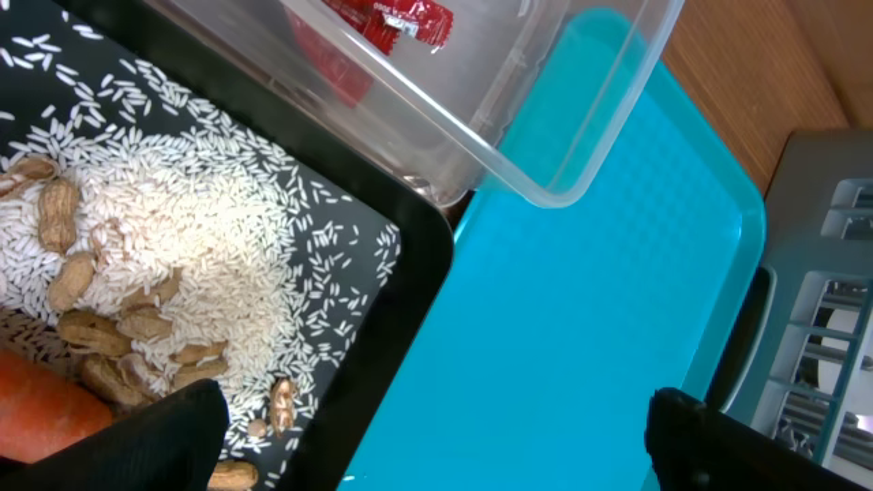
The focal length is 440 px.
Prompt: left or right for the orange carrot
Response: left

Prompt: gripper has to go right for the black tray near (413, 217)?
Response: no

Prompt: From the wrist camera's point of view, how high or low is the orange carrot relative to the gripper's aim (millimetres)? Count up as positive.
Response: -53

